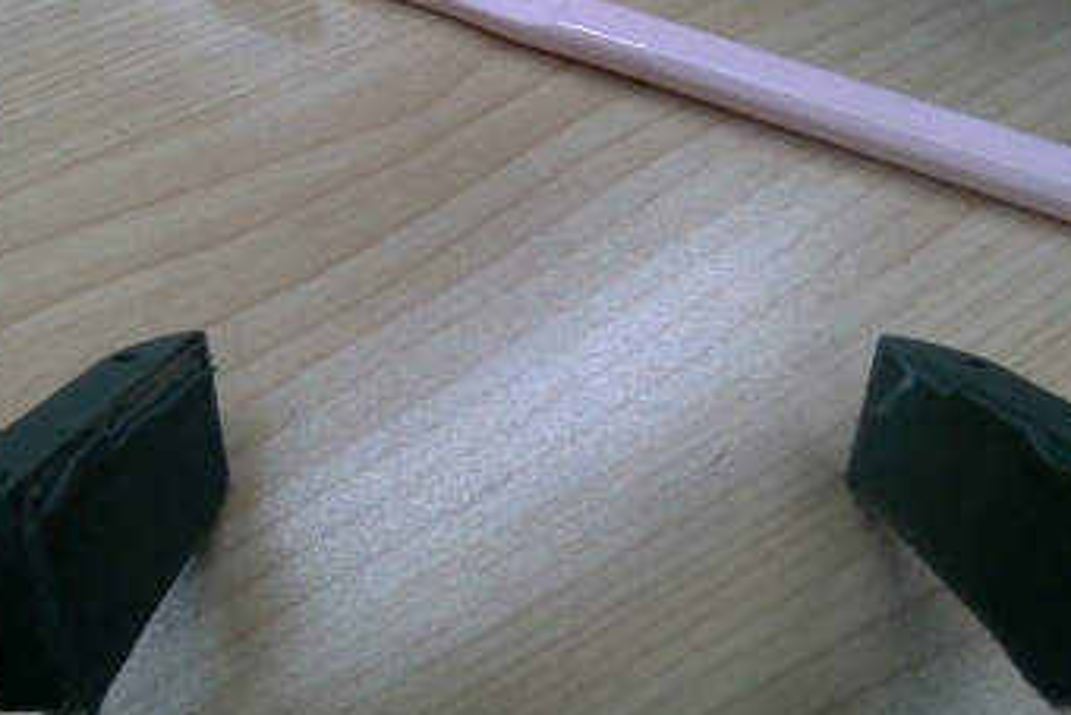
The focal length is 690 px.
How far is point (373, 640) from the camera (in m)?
0.09
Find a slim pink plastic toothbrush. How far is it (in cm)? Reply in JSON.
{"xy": [1063, 181], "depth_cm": 11.6}
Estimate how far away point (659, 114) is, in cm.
12.6
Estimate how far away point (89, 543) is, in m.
0.06
